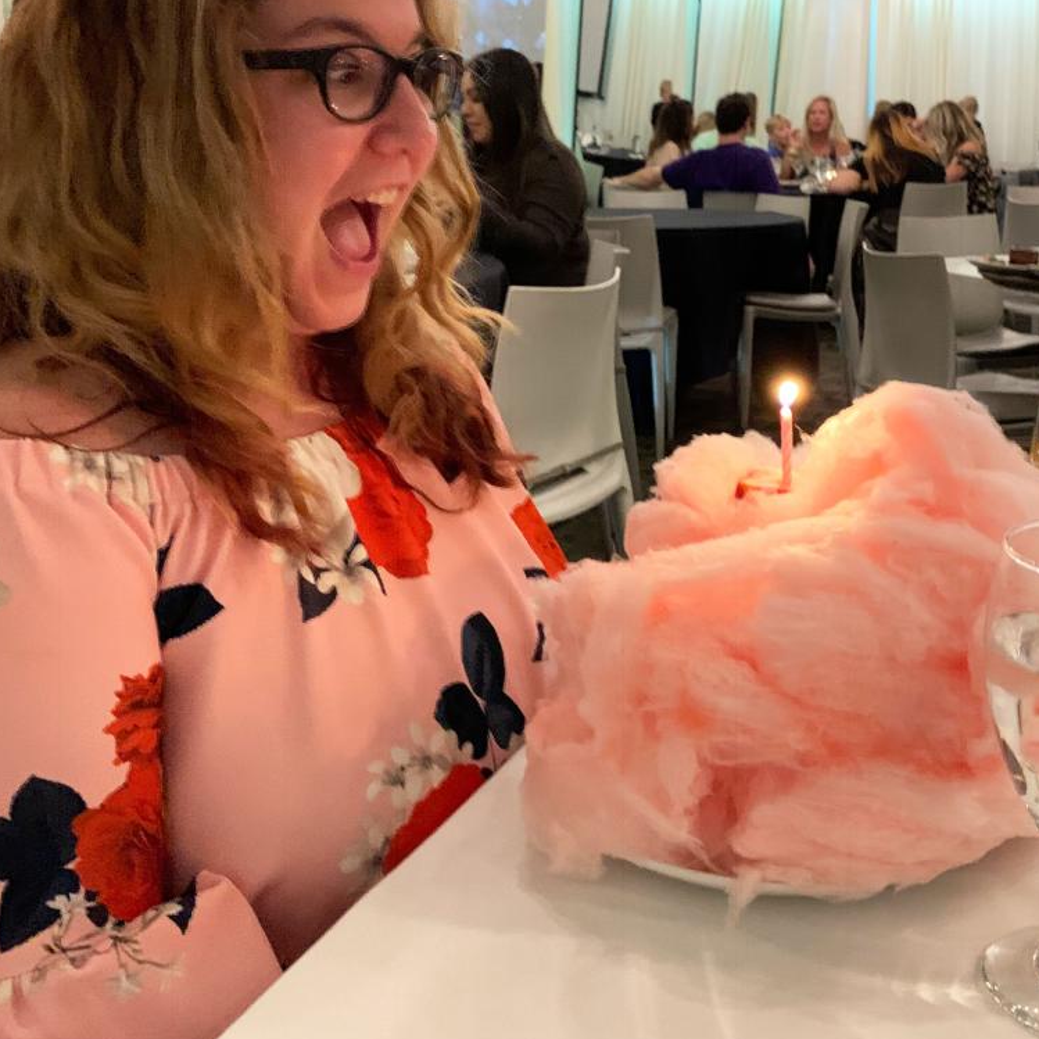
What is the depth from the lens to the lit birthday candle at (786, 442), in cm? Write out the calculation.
Edge pixels: (787, 377), (787, 493)
True span parallel to the image plane: about 7.4 cm
Apparent span = 493 - 377 = 116 px
Focal length: about 1250 px
Distance = focal length * true span / apparent span = 1250 * 7.4 / 116 = 79.7 cm
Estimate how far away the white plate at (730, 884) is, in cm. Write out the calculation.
Edge pixels: (633, 866), (852, 902)
True span parallel to the image plane: about 11.7 cm
Apparent span = sqrt((852 - 633)^2 + (902 - 866)^2) = 222 px
Distance = focal length * true span / apparent span = 1250 * 11.7 / 222 = 65.9 cm
